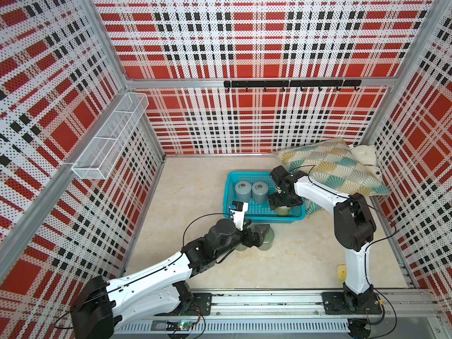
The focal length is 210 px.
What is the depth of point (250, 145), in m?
1.251
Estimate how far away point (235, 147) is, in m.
1.269
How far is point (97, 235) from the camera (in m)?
0.762
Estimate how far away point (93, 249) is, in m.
0.741
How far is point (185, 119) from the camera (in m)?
1.095
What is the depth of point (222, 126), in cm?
114.2
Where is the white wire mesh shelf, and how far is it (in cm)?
(96, 162), 69.5 cm
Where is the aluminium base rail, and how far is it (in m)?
(200, 310), 0.735 m
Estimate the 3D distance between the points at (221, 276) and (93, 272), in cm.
45.4
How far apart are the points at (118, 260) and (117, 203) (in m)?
0.239
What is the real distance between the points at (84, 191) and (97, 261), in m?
0.268
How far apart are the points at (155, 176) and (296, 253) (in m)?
0.879
